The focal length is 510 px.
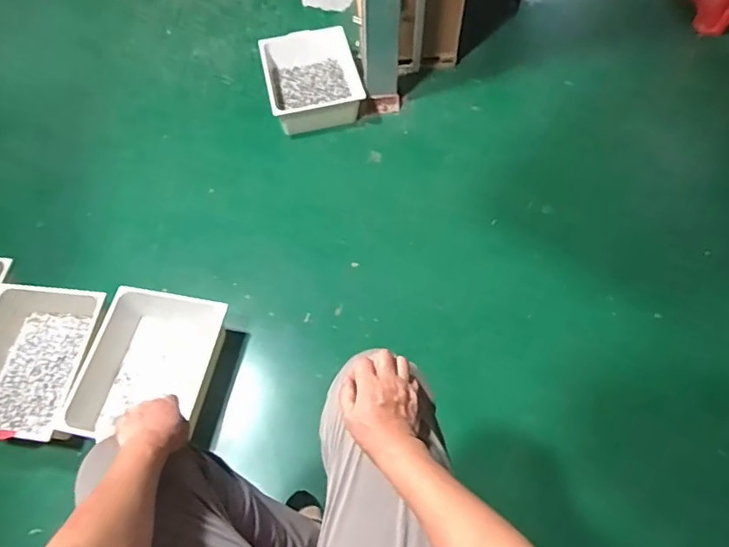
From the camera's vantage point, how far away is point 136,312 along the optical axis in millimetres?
1276

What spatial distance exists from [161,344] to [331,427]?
0.808m

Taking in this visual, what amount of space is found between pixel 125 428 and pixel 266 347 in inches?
26.92

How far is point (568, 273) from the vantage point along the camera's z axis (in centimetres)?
138.6

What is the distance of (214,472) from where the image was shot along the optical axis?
674mm

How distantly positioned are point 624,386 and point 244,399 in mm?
916

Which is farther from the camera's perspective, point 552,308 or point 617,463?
point 552,308

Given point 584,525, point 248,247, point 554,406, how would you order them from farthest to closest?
point 248,247 > point 554,406 > point 584,525

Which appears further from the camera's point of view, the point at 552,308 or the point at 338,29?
the point at 338,29

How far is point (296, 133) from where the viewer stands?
1.649m

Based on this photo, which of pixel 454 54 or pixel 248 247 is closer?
pixel 248 247

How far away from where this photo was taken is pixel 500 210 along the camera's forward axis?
146.7 cm

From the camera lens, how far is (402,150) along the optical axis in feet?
5.200

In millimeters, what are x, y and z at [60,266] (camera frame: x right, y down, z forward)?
(-861, -21, 1411)

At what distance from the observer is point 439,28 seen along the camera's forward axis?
5.717ft

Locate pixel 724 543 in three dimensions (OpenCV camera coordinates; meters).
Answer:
(0.703, 0.528, 1.052)

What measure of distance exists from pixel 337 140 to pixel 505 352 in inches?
32.40

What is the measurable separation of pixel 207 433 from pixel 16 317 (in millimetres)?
570

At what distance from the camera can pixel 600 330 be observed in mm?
1317

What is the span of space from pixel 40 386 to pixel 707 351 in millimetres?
1550

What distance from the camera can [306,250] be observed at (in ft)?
4.684

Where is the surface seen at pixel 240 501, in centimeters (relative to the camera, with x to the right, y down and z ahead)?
(-17.0, 31.1, 69.4)

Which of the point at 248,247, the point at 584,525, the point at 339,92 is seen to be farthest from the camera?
the point at 339,92
